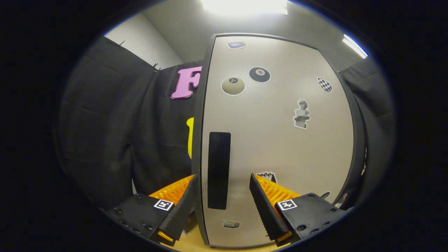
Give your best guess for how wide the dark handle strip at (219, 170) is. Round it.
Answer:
That'd be about 3 centimetres.
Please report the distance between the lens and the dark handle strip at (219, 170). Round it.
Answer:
The depth is 16 centimetres.
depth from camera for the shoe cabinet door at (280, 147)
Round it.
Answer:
Somewhere near 17 centimetres.
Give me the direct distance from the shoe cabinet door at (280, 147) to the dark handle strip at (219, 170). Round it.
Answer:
Close to 10 centimetres.
